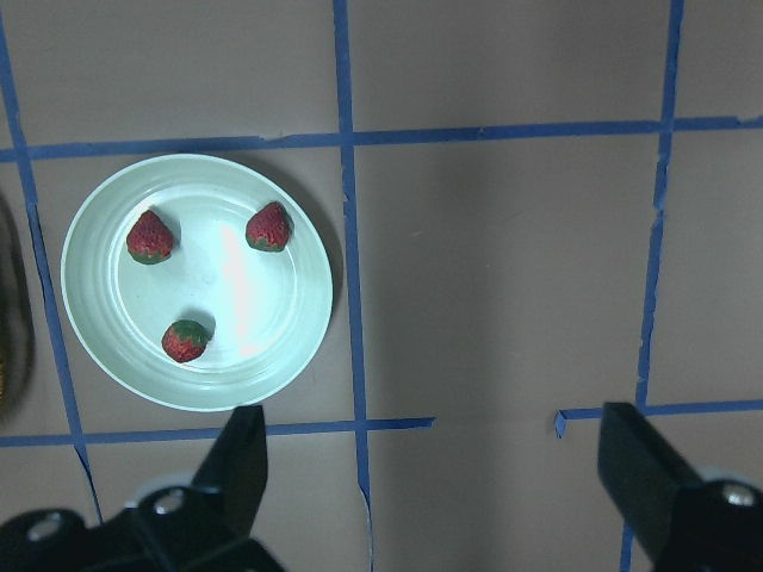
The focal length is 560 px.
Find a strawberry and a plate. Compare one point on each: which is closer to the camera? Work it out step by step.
Strawberry: at (268, 229), depth ≈ 39.2 cm
Plate: at (264, 303), depth ≈ 43.3 cm
Depths: 39.2 < 43.3
Closer: strawberry
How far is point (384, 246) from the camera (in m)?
0.432
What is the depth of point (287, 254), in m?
0.421
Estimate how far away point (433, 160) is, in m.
0.416
